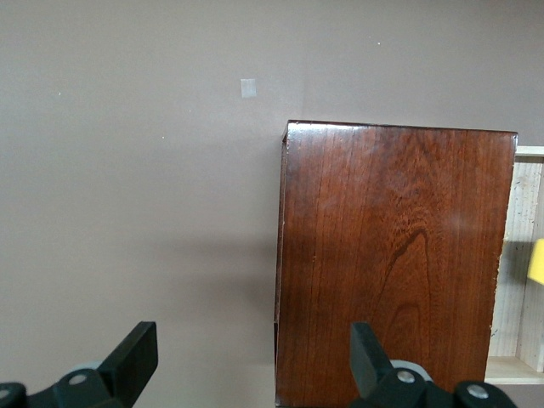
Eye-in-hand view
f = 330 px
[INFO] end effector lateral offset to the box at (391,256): Right: 144 millimeters
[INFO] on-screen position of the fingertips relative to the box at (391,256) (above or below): Below
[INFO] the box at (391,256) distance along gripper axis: 214 millimeters
